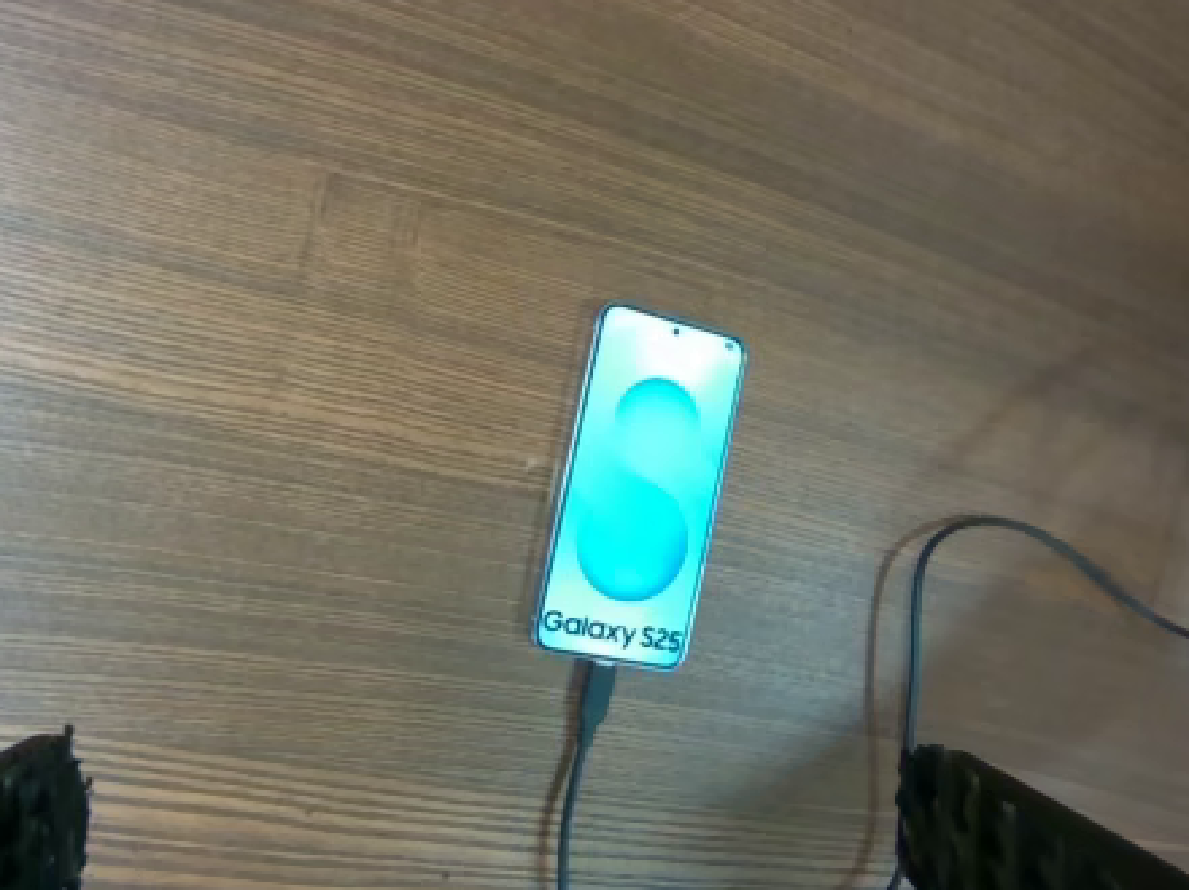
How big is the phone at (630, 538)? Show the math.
True size ≈ 14.5 cm
Edges: (606, 658), (674, 320)
Size in pixels = sqrt((674 - 606)^2 + (658 - 320)^2) = 345 px
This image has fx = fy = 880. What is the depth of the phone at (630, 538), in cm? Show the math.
Depth = focal length * true size / size in pixels = 880 * 14.5 / 345 = 37.0 cm
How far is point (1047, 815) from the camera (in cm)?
7.5
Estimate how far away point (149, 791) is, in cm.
31.9
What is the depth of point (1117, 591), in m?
0.47
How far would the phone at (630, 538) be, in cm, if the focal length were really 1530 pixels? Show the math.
Depth = focal length * true size / size in pixels = 1530 * 14.5 / 345 = 64.3 cm
